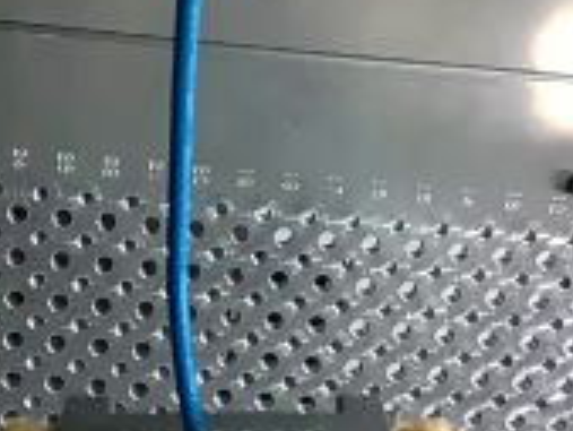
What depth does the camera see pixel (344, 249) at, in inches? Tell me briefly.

About 18.3 inches.

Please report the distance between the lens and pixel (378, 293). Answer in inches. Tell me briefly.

The camera is 18.5 inches from pixel (378, 293).

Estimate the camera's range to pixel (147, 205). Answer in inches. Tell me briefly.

Maybe 17.8 inches.

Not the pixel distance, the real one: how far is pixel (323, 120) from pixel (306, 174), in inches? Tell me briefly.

It's about 1.0 inches.

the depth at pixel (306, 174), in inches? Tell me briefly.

Roughly 17.9 inches from the viewpoint.

